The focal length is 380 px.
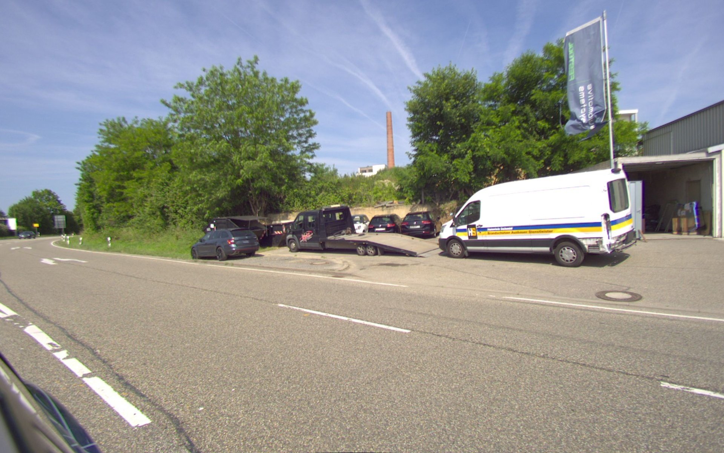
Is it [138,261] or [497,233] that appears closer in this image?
[497,233]

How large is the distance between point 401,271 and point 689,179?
11.4 meters

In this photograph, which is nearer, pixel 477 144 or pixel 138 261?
pixel 138 261

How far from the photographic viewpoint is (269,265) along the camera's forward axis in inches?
574

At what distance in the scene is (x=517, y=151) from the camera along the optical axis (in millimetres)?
21439

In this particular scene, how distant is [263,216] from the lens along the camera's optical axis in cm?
2713

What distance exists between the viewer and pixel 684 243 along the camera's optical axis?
11447mm

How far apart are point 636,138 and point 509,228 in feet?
53.8

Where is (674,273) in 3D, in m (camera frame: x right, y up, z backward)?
(7.25, -1.07, -8.57)

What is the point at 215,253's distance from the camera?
18023 mm

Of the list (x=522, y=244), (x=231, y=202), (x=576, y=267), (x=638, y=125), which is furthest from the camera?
(x=231, y=202)

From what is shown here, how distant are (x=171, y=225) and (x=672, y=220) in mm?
30567

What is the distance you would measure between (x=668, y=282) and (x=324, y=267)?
9480 mm

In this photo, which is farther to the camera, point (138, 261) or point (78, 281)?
point (138, 261)

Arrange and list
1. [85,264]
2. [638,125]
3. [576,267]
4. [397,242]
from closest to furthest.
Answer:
[576,267], [397,242], [85,264], [638,125]

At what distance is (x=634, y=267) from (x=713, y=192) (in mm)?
6253

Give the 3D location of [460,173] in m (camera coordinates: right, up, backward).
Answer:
(6.11, 2.97, -22.17)

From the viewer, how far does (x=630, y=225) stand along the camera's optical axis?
10029 mm

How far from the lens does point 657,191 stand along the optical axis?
16.0 metres

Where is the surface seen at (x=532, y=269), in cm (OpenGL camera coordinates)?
(475, -117, -1015)

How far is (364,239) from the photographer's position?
56.1ft

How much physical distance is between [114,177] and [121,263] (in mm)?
22117

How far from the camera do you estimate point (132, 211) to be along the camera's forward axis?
35.4 m
